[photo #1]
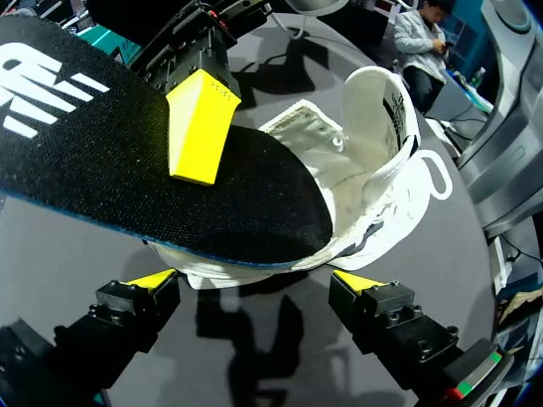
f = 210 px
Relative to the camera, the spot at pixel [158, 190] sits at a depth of 5.9 cm.
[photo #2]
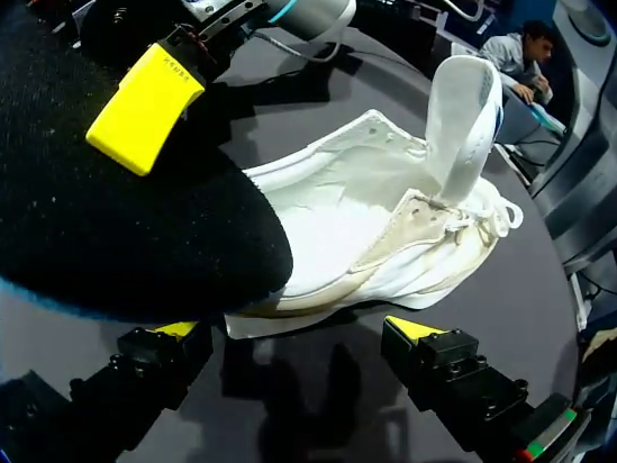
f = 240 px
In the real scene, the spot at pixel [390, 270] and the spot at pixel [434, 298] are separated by 8.9 cm, point to point.
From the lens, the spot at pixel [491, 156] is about 29.7 cm away.
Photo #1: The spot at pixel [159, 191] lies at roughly 5.9 cm from the camera.
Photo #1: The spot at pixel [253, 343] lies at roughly 16.3 cm from the camera.
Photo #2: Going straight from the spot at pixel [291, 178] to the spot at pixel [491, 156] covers 36.8 cm.
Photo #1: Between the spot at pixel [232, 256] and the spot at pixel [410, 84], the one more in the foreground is the spot at pixel [232, 256].
